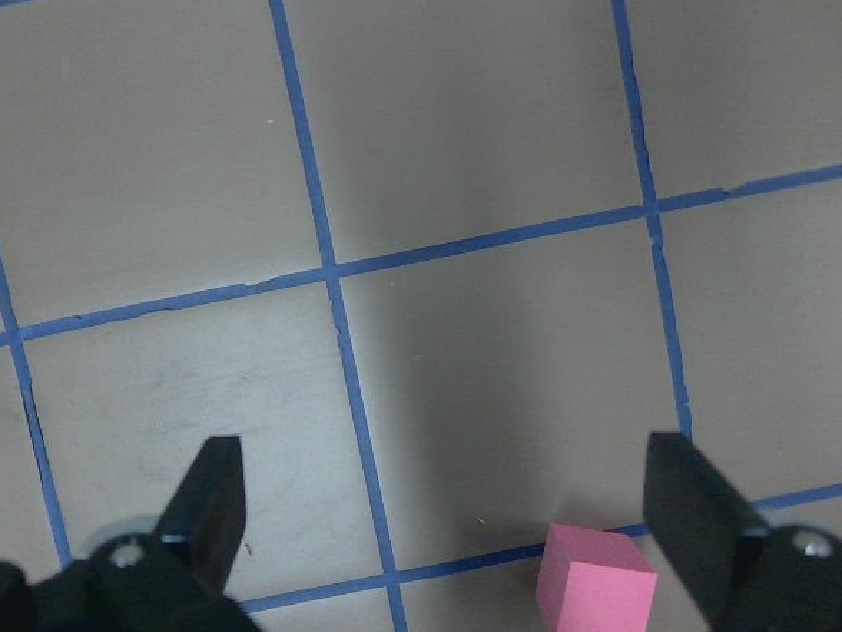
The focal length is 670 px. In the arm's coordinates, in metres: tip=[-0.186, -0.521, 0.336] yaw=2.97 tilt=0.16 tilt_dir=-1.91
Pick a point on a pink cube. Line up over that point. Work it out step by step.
Pink cube: at (594, 588)
Going straight down, the gripper lands at: (409, 315)
Error right in the image ≈ 0.122 m
Error up in the image ≈ -0.180 m
Image right, in the arm's axes = (cos(yaw), sin(yaw)) = (cos(2.97), sin(2.97)) = (-0.985, 0.171)
Image up, in the arm's axes = (-sin(yaw), cos(yaw)) = (-0.171, -0.985)
Move = error right * image right + error up * image up = 0.122 * (-0.985, 0.171) + (-0.180) * (-0.171, -0.985) = (-0.089, 0.198) m
Goal = tip + move = (-0.186, -0.521) + (-0.089, 0.198) = (-0.275, -0.323) m
Distance to move = sqrt((-0.089)^2 + 0.198^2) = 0.217 m
Lined up before the move (within 0.02 m)? 0.217 >= 0.02, so no
